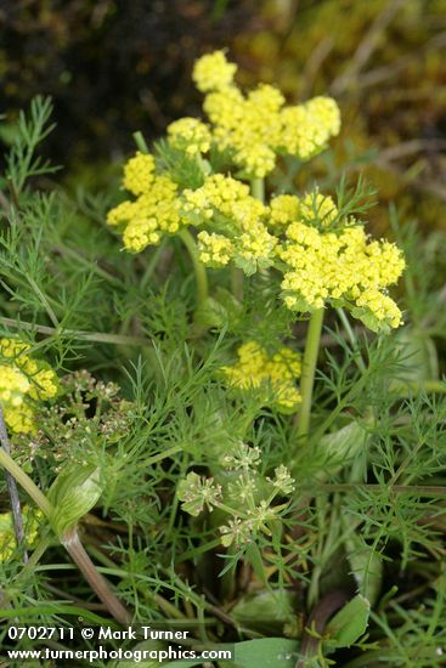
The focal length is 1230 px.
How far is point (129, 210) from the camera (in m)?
0.375
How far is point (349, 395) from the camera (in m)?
0.378
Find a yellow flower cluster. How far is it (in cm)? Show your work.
Pixel: (261, 119)
Edge pixels: (193, 78), (325, 147)
Span in pixels = √((325 - 193)² + (147 - 78)²) = 149 px
Real span ≈ 4.9 cm
Depth = focal length · real span / span in pixels = 1230 · 4.9 / 149 = 40.4 cm
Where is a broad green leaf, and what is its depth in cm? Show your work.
Pixel: (74, 496)
Edge pixels: (54, 530), (91, 465)
Span in pixels = √((91 - 54)² + (530 - 465)²) = 75 px
Real span ≈ 2.1 cm
Depth = focal length · real span / span in pixels = 1230 · 2.1 / 75 = 34.4 cm
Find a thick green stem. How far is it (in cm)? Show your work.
Pixel: (309, 372)
Edge pixels: (301, 442), (319, 309)
Span in pixels = √((319 - 301)² + (442 - 309)²) = 134 px
Real span ≈ 4.2 cm
Depth = focal length · real span / span in pixels = 1230 · 4.2 / 134 = 38.6 cm
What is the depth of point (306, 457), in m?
0.390
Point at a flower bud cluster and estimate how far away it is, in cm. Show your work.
Pixel: (240, 496)
Edge pixels: (179, 497), (292, 491)
Span in pixels = √((292 - 179)² + (497 - 491)²) = 113 px
Real span ≈ 3.1 cm
Depth = focal length · real span / span in pixels = 1230 · 3.1 / 113 = 33.7 cm
